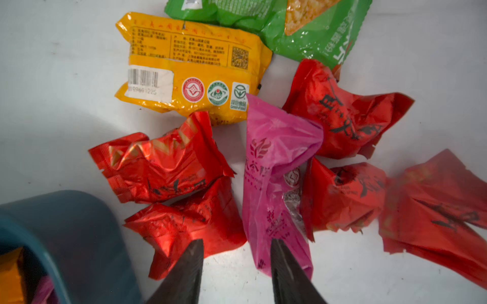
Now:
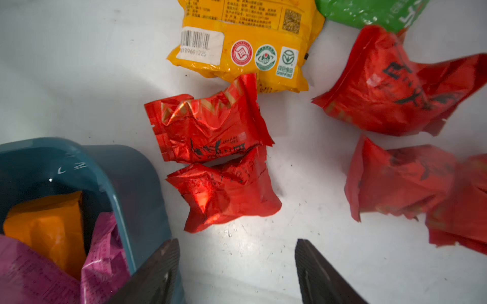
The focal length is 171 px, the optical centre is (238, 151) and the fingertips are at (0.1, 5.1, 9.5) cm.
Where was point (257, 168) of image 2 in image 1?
[222, 200]
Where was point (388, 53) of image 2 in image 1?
[323, 85]
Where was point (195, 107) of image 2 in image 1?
[147, 149]
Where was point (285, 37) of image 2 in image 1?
[235, 73]
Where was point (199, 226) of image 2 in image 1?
[164, 272]
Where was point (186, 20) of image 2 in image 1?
[132, 59]
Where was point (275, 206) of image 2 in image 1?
[243, 237]
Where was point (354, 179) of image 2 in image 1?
[306, 200]
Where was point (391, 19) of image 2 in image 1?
[327, 56]
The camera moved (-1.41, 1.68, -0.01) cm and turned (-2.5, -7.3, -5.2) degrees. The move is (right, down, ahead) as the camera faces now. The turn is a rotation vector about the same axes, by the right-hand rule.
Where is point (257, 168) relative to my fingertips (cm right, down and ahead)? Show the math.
Same point in image 1: (222, 200)
Lens distortion: small, but non-square pixels can throw off triangulation
Depth ≈ 12.8 cm
Right of the camera ≈ 1.4 cm
Down from the camera ≈ 1.1 cm
From the fingertips = (right, down, depth) - fingertips = (1.4, 1.1, 12.8) - (0.1, 5.1, 9.5) = (1.3, -4.0, 3.3) cm
Would closing now pinch that exact spot? no
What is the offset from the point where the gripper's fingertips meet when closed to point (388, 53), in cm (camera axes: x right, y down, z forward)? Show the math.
Same point in image 1: (323, 85)
Lens distortion: small
With the camera's turn undone = (323, 85) rotated by (2.5, 7.3, 5.2) degrees = (361, 80)
Parallax in x = 361 - 388 = -27 px
Pixels from centre = 361 - 238 = 123 px
Depth = (focal length * move right - pixels from centre * move ahead) / parallax = (171 * (-1.41) - 123 * (-0.01)) / (-27) = (-241.11 - (-1.23)) / (-27) = -239.88 / (-27) = 8.9 cm
Right of the camera ≈ 7.8 cm
Down from the camera ≈ -4.8 cm
From the fingertips = (right, down, depth) - fingertips = (7.8, -4.8, 8.9) - (0.1, 5.1, 9.5) = (7.7, -9.9, -0.6) cm
Would closing now pinch that exact spot? no
